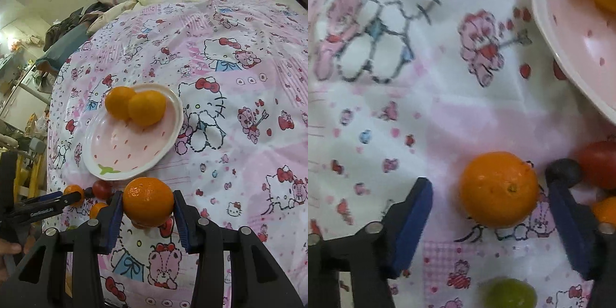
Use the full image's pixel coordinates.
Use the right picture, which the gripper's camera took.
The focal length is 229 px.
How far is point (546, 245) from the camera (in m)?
0.13
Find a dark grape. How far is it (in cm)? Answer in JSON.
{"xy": [564, 171], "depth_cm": 13.3}
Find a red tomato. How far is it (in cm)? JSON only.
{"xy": [606, 164], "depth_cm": 12.9}
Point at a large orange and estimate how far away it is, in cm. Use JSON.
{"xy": [499, 189], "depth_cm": 10.7}
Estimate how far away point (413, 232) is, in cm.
8.2
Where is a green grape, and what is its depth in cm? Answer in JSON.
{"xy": [511, 299], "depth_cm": 10.3}
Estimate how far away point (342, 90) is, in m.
0.12
